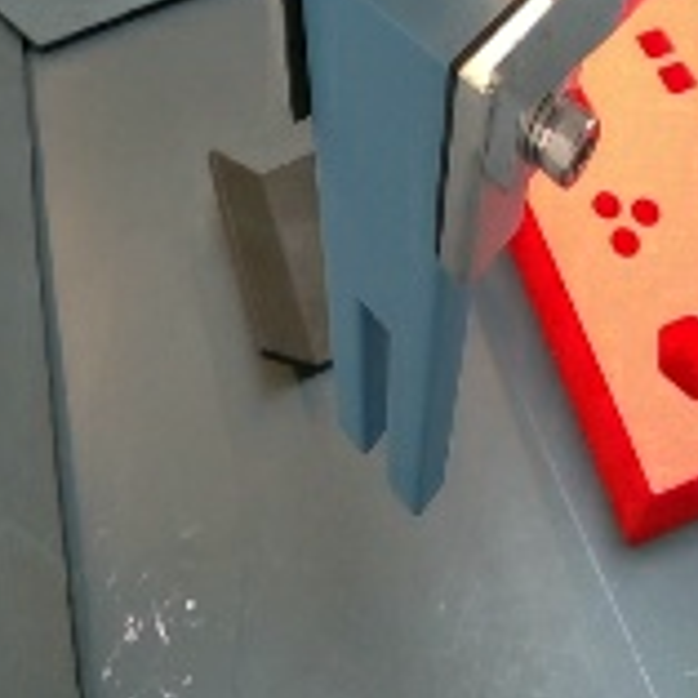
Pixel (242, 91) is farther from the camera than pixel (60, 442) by 10 cm.
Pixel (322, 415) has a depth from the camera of 39 cm.
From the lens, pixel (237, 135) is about 48 cm away.
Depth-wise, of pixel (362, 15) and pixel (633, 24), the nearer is pixel (362, 15).
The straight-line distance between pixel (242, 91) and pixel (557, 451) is 29 cm.
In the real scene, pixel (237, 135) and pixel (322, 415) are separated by 18 cm, point to point.
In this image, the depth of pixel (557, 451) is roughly 37 cm.
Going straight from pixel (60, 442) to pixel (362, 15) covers 33 cm.
